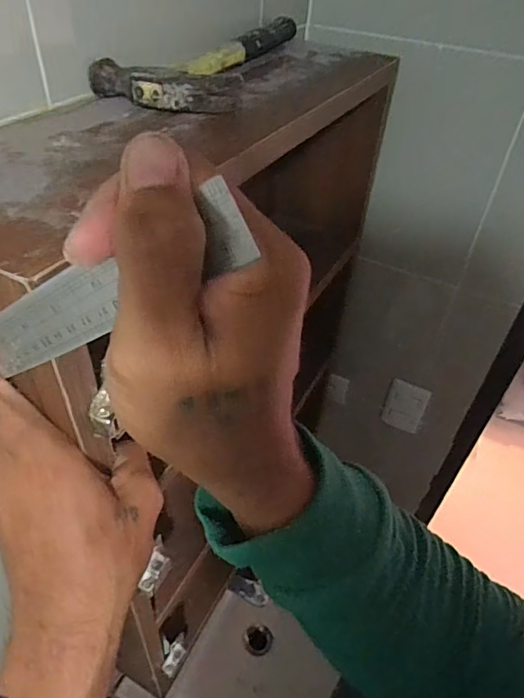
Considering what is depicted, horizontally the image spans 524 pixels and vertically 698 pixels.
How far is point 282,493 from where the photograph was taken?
0.647 ft

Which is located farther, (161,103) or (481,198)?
(481,198)

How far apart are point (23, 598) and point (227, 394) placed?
174 millimetres

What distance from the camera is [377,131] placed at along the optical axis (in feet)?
1.763

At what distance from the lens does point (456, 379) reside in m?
0.803

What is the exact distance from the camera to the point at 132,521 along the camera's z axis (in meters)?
0.265

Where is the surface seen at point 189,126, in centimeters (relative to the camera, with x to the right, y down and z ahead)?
(-4.7, -14.5, 31.9)

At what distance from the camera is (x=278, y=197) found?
0.659m

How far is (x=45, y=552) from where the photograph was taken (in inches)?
9.48

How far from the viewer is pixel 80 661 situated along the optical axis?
0.232m

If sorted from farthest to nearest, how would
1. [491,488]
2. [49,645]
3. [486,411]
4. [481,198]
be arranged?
[491,488] → [486,411] → [481,198] → [49,645]

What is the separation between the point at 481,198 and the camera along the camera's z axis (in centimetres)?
61.7

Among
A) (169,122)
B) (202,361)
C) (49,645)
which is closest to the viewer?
(202,361)

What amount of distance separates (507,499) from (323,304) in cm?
149.9

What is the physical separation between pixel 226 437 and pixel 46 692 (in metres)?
0.166

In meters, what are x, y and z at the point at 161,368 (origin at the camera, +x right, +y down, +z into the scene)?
(-0.031, 0.006, 0.149)

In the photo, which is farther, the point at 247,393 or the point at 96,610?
the point at 96,610

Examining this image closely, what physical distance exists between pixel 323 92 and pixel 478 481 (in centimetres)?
183.8

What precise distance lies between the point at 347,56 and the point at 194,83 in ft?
0.782

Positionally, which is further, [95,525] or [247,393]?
[95,525]

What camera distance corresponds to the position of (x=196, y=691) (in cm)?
85.3

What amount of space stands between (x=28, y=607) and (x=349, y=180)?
0.532 meters

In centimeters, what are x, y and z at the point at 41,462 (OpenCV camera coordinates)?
(-11.1, 5.7, 24.6)
